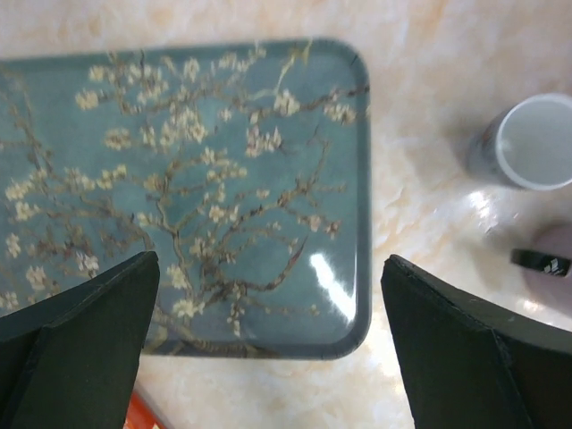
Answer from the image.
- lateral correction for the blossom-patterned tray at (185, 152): left
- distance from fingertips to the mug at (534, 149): 283 millimetres
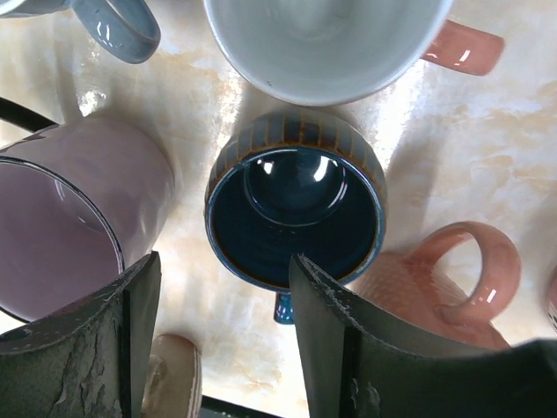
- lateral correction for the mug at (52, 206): left
